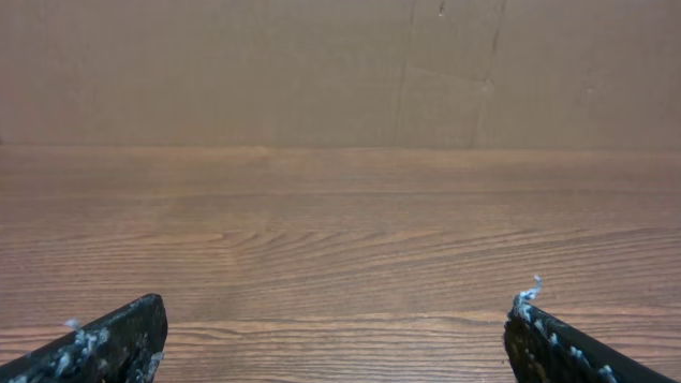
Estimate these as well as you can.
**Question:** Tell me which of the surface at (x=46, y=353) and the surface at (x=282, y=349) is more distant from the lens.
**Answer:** surface at (x=282, y=349)

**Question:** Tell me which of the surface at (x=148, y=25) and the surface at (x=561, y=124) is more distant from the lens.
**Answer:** surface at (x=561, y=124)

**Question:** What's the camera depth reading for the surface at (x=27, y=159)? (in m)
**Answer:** 0.539

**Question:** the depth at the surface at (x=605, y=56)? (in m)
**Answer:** 0.587

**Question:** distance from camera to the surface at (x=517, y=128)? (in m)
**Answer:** 0.639

